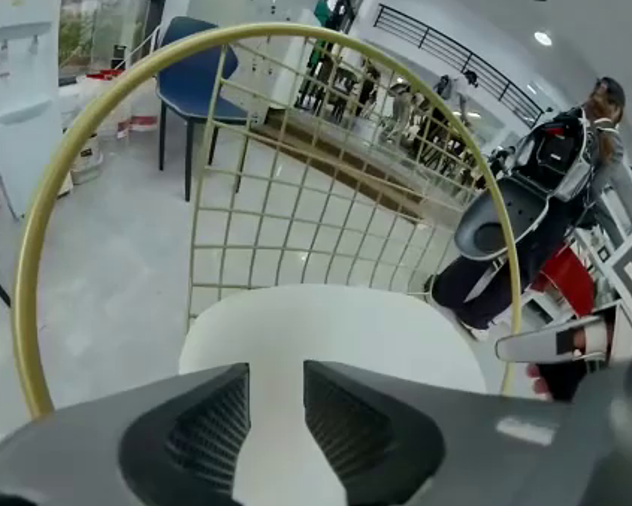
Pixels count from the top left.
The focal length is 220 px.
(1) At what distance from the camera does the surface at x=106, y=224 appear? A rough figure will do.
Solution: 64 cm
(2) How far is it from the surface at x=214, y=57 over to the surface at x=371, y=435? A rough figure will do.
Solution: 141 cm
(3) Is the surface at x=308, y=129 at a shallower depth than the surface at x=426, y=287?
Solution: No
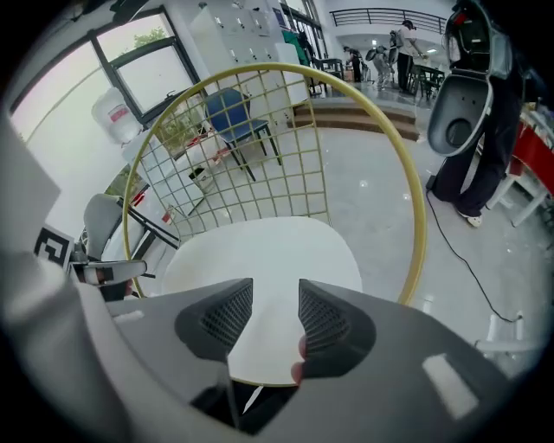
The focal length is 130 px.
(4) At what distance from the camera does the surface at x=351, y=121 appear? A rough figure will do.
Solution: 124 cm
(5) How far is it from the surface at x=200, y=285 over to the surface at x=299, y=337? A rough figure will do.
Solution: 21 cm
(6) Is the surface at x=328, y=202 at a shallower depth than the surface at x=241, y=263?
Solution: No
